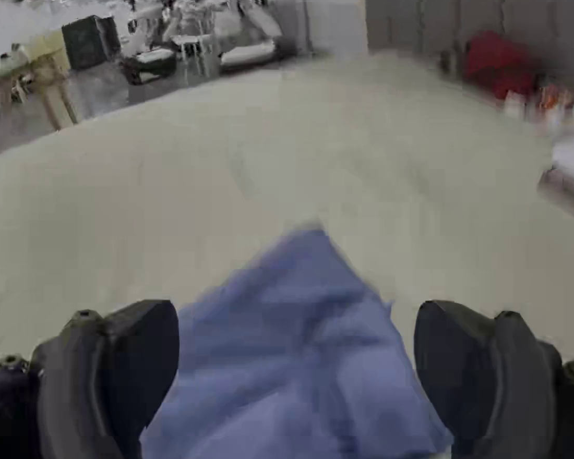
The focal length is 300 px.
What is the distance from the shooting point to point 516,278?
260 mm

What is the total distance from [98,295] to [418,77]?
94.5 cm

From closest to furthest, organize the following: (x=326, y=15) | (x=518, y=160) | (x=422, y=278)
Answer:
(x=422, y=278) → (x=518, y=160) → (x=326, y=15)

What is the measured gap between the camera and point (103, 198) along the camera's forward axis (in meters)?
0.443

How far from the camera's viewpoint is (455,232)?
1.054ft

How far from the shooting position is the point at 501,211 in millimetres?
333

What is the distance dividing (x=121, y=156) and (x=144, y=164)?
0.298 feet

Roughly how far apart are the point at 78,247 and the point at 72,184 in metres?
0.223

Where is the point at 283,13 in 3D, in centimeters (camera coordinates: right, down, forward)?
(-6.2, -272.2, 308.0)

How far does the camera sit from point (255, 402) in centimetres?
20.4

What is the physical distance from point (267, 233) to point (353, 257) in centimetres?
10.4

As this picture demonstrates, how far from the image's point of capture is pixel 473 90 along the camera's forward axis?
2.134ft

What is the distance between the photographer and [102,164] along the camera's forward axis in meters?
0.546

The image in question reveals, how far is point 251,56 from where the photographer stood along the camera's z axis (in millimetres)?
2136

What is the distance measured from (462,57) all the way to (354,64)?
15.46 inches

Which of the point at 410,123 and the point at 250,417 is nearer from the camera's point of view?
the point at 250,417

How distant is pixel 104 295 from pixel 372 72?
936mm

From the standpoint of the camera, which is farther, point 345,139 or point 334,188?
point 345,139

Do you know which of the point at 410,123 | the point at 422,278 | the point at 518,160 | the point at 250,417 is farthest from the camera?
the point at 410,123

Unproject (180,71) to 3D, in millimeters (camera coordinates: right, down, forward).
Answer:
(-1391, -1959, 3253)

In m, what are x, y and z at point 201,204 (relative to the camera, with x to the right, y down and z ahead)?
(-0.121, -0.032, 0.408)

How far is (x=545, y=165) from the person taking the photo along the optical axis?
0.387m
